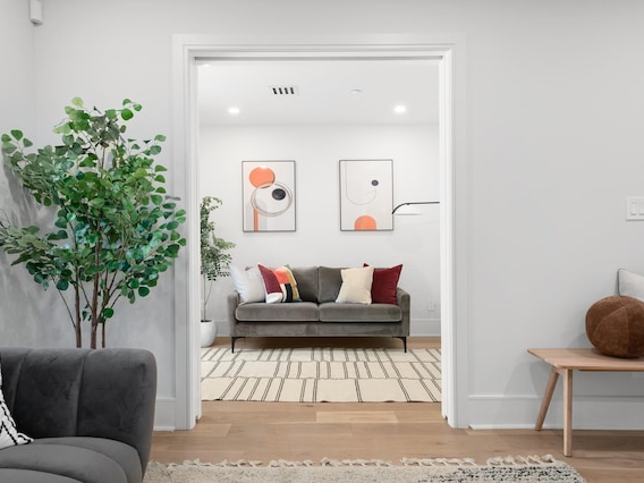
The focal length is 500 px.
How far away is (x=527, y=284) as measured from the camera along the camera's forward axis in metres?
2.78

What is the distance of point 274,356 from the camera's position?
4828 millimetres

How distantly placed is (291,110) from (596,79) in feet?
10.9

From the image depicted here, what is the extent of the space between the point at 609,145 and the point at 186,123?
2339 mm

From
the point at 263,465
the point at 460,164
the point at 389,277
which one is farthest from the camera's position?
the point at 389,277

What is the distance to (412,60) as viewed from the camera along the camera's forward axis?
9.38 ft

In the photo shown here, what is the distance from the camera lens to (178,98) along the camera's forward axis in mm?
2777

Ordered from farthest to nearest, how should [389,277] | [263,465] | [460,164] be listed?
[389,277], [460,164], [263,465]

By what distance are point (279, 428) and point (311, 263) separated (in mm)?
3324

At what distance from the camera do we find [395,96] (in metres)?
5.01

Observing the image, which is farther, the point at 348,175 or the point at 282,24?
the point at 348,175

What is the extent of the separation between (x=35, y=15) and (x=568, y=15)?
9.55 feet

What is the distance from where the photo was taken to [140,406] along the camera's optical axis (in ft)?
5.61

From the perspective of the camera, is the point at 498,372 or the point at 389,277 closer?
the point at 498,372

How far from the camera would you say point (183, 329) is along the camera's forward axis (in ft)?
9.16

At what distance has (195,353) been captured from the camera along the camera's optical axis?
289 cm

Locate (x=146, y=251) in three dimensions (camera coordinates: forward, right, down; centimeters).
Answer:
(233, -81, 4)

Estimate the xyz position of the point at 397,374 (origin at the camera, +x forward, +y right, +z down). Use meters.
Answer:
(4.08, 0.61, 1.08)

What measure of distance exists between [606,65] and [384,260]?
361cm

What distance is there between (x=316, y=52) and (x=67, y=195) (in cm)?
149

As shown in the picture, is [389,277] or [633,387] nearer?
[633,387]

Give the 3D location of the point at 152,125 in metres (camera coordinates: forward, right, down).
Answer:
(2.79, -0.93, -0.64)

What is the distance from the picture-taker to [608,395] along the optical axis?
109 inches
